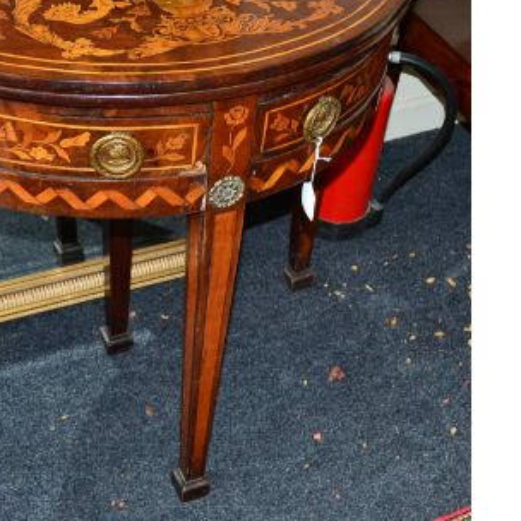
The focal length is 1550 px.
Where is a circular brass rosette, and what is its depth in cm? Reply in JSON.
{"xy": [117, 155], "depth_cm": 194.7}
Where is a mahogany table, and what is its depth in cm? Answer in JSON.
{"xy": [119, 84], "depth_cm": 188.7}
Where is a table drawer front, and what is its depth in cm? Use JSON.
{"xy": [28, 127], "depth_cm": 194.6}
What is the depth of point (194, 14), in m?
2.030
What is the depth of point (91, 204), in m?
2.013
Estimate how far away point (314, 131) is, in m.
2.035
